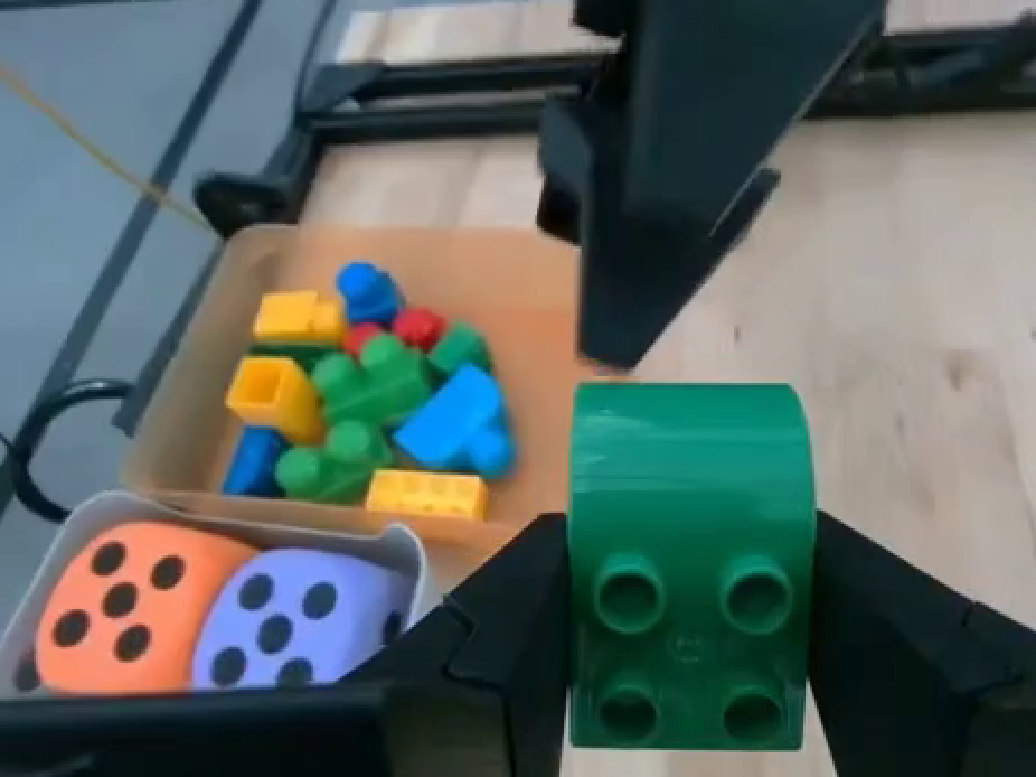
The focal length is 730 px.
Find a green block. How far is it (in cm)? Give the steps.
Location: (690, 460)
Edge pixels: (689, 749), (694, 386)
Size in the image = √((694 − 689)² + (749 − 386)²) = 363 px
Actual size ≈ 4.8 cm
Depth = focal length × actual size ÷ size in the image = 730 × 4.8 ÷ 363 = 9.7 cm
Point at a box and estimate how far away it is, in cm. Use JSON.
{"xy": [491, 276], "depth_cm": 46.6}
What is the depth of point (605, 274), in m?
0.142
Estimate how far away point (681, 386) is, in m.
0.105
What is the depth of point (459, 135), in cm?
57.5
